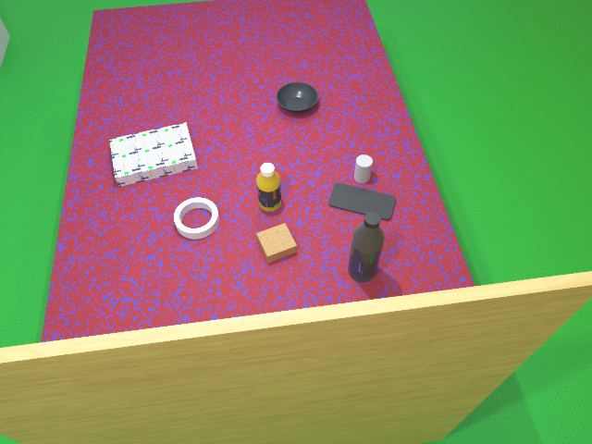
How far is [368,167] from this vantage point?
1.203 metres

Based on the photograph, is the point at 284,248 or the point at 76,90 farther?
the point at 76,90

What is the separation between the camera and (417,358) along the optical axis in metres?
0.829

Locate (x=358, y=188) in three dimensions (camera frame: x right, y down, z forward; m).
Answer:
(0.152, -0.082, 1.228)

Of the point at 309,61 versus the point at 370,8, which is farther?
the point at 370,8

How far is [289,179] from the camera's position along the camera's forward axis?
1.256 meters

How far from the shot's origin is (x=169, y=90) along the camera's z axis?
1.450 m

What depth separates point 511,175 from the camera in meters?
2.043

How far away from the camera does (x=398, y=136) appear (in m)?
1.338

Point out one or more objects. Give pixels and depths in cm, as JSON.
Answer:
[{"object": "cylinder", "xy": [363, 168], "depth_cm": 120.3}, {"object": "book", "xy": [152, 154], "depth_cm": 126.1}]

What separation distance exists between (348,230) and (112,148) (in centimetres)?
62.9

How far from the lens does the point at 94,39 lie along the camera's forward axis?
1.589 meters

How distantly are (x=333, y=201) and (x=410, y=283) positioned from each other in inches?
10.55

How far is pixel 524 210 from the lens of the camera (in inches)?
76.47

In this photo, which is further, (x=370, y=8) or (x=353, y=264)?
(x=370, y=8)

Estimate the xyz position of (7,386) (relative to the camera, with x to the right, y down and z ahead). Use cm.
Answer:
(-39.1, 22.3, 68.6)

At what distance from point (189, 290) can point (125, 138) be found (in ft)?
1.539

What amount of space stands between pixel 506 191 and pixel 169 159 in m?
1.367
